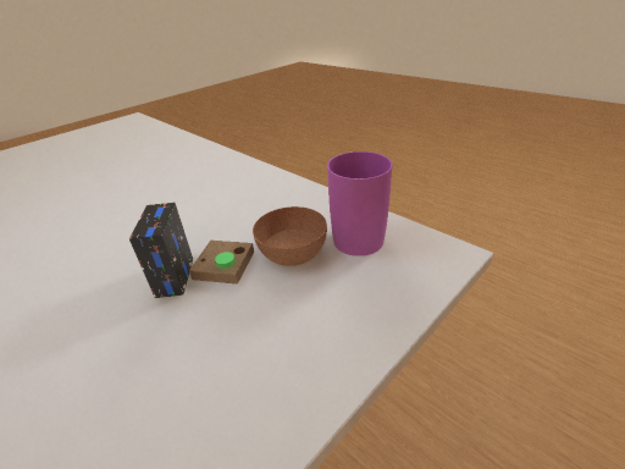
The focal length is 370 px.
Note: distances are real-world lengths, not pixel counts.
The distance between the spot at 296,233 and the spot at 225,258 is 15 cm.
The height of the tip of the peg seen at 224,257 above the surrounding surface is 1 cm.
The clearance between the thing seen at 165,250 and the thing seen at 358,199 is 26 cm.
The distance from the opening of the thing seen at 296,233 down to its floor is 4 cm.
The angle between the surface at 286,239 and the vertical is 90 degrees.
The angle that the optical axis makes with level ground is 36 degrees.
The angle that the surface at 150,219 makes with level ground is 0 degrees.
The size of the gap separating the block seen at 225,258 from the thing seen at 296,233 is 1 cm.
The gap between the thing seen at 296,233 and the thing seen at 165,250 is 12 cm.
